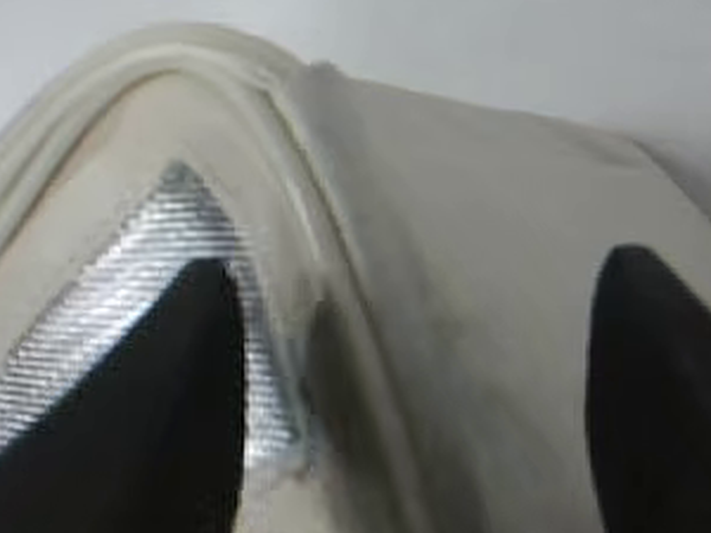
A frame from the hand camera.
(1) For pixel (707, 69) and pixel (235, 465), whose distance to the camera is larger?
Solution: Pixel (707, 69)
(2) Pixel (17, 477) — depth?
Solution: ~84 mm
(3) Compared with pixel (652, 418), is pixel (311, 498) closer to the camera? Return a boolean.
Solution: False
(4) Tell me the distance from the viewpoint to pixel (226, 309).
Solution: ~111 mm
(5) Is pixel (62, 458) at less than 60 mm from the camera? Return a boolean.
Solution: False
